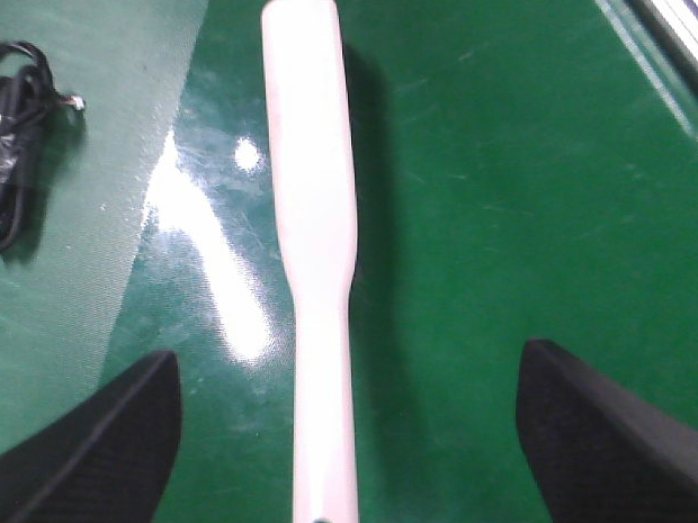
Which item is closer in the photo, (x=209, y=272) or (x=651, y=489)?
(x=651, y=489)

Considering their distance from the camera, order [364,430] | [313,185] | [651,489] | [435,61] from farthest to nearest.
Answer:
[435,61]
[364,430]
[313,185]
[651,489]

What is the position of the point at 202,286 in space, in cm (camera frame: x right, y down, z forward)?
(-8.2, 1.4, 31.2)

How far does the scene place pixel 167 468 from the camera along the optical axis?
11.3 cm

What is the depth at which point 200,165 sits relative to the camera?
1.056ft

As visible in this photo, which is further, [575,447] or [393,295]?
[393,295]

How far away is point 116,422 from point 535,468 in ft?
0.262

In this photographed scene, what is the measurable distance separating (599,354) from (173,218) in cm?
24.2

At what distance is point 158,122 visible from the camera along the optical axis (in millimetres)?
328

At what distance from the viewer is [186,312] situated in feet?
1.019

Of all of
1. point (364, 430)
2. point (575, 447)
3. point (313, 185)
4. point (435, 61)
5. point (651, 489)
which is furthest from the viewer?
point (435, 61)

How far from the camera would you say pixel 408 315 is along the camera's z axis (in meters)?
0.300

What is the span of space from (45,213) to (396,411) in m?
0.230

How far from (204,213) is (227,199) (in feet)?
0.051

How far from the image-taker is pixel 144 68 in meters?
0.334

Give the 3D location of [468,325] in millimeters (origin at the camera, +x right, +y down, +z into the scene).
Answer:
(64, 34, 297)

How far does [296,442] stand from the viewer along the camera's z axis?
0.222 metres

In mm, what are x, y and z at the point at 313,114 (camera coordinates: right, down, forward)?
(-17, -70, 262)

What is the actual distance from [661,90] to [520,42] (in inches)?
3.19

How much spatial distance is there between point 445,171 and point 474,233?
0.039 metres

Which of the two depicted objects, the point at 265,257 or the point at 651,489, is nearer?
the point at 651,489

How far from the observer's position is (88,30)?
0.340m

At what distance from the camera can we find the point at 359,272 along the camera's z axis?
30.5cm
